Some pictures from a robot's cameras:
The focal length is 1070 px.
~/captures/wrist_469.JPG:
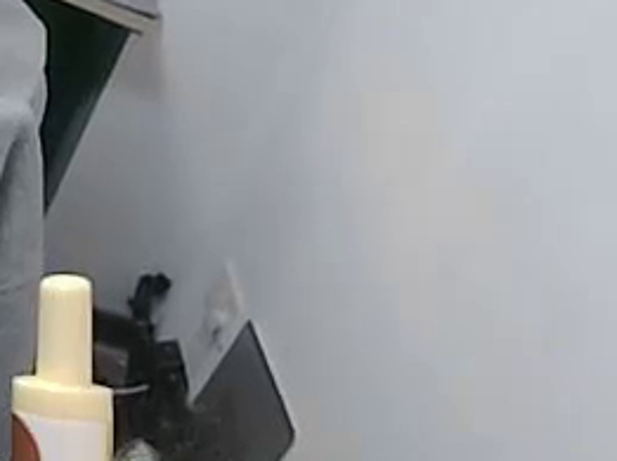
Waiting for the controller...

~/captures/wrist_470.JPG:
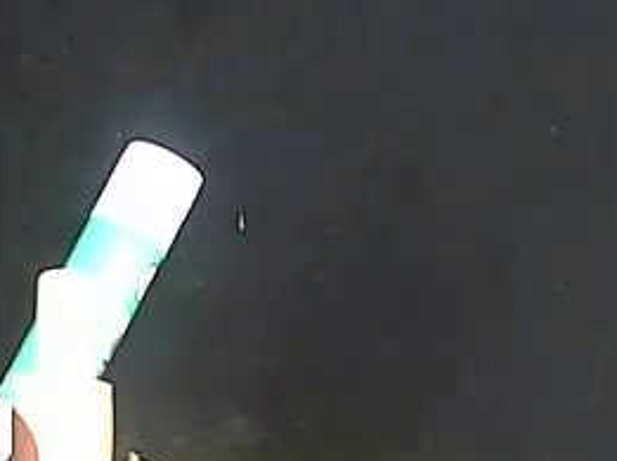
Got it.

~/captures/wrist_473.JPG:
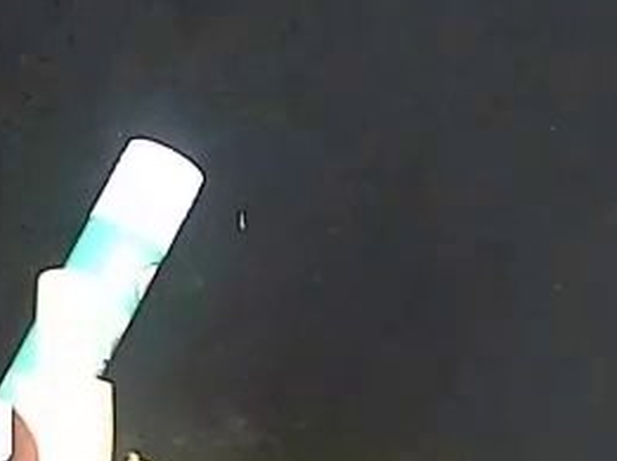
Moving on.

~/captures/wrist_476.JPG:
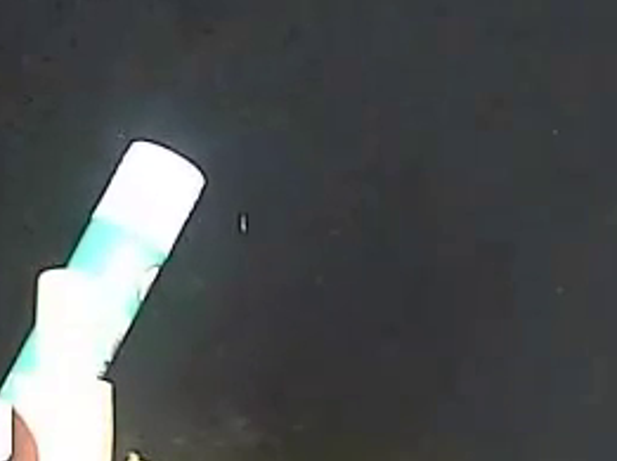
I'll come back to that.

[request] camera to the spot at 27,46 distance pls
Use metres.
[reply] 0.25m
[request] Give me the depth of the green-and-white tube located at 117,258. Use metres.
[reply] 0.24m
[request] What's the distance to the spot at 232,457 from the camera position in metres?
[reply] 0.28m
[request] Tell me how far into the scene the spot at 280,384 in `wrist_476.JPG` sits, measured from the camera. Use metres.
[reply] 0.28m
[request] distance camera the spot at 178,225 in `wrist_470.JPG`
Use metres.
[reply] 0.26m
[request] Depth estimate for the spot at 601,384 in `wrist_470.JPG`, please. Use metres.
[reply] 0.34m
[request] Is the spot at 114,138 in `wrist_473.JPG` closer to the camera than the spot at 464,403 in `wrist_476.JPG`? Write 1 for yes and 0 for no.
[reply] 1
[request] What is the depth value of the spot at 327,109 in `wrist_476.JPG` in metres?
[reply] 0.29m
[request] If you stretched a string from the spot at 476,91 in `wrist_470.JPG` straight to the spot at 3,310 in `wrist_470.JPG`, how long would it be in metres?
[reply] 0.15m
